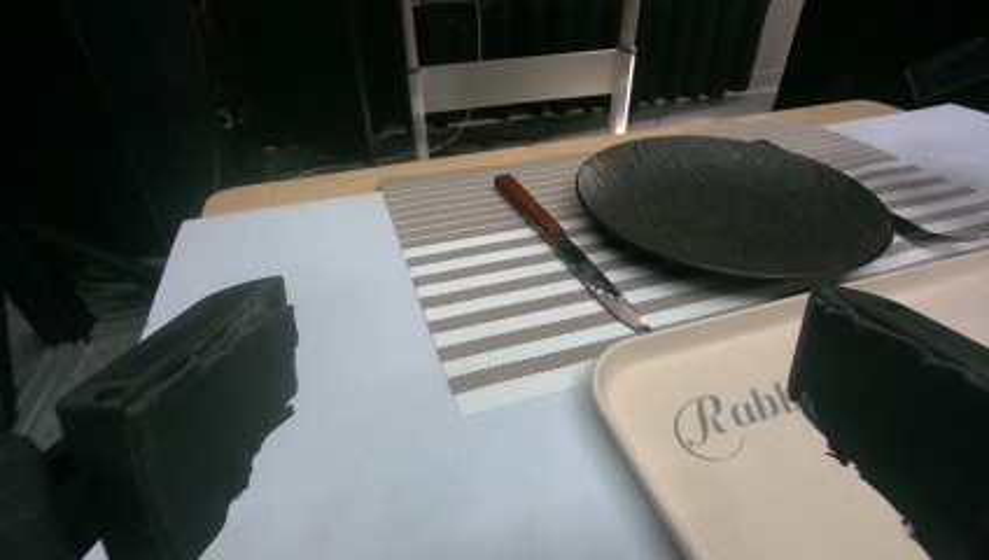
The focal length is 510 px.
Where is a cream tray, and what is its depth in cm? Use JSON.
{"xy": [721, 465], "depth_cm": 20.8}
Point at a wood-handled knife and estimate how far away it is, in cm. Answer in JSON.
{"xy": [567, 248], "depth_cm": 33.8}
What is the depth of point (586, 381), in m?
0.250
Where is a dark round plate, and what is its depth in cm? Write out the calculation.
Position in the image: (735, 201)
Opposite edges: (577, 195), (905, 221)
Size in pixels = √((905 - 577)² + (221 - 195)²) = 329 px
True size ≈ 24.0 cm
Depth = focal length × true size / size in pixels = 510 × 24.0 / 329 = 37.2 cm
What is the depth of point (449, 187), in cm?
42.4
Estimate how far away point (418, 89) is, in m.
1.658
